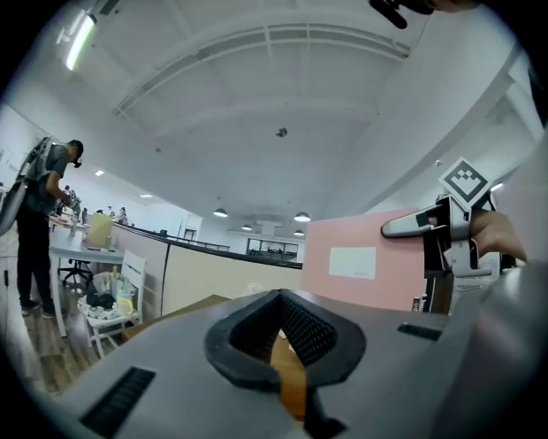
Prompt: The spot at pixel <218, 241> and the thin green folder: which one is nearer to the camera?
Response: not in this picture

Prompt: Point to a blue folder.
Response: no blue folder in this image

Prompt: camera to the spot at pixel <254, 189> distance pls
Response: 5.28 meters

